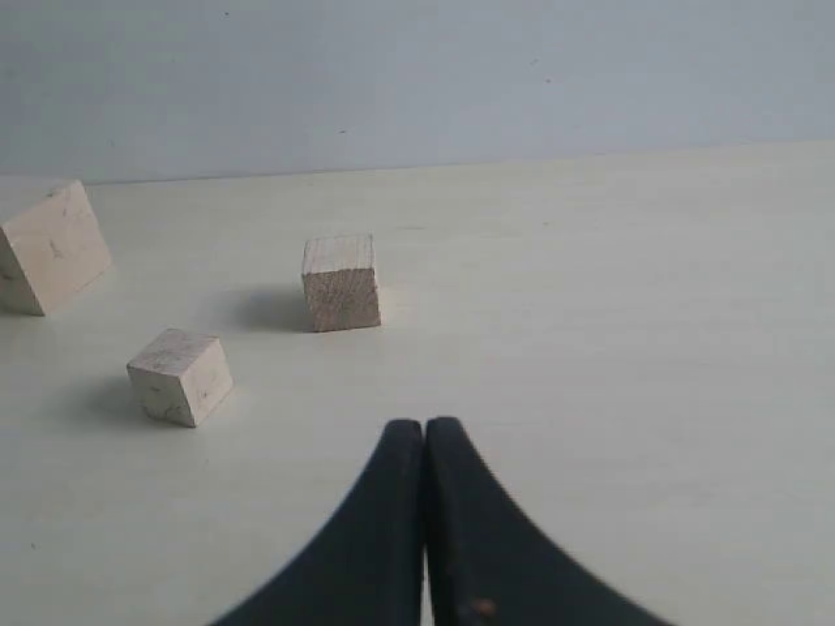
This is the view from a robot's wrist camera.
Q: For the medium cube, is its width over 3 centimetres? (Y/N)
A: Y
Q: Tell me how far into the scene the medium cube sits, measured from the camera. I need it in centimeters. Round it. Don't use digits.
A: forty-three centimetres
